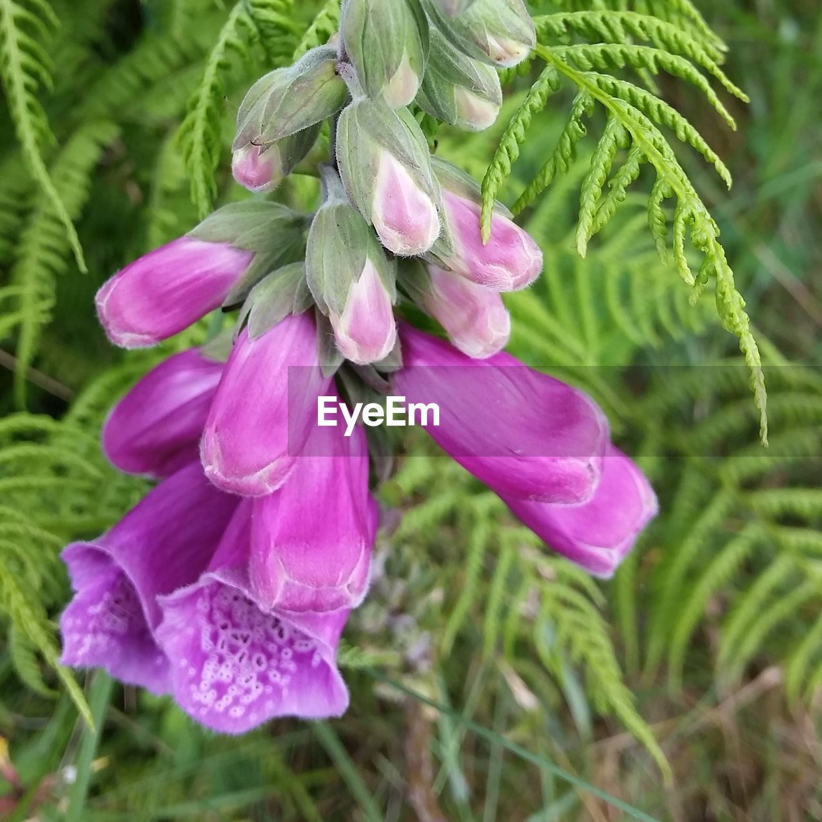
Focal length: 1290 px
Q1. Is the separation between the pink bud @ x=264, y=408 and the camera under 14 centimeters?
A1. nope

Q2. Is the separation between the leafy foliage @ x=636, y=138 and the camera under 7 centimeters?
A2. nope

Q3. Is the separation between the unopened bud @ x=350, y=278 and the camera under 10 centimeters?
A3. nope

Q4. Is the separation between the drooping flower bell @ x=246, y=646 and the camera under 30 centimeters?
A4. yep

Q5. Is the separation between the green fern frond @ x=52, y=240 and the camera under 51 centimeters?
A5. yep

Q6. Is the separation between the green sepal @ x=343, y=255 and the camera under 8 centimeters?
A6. nope

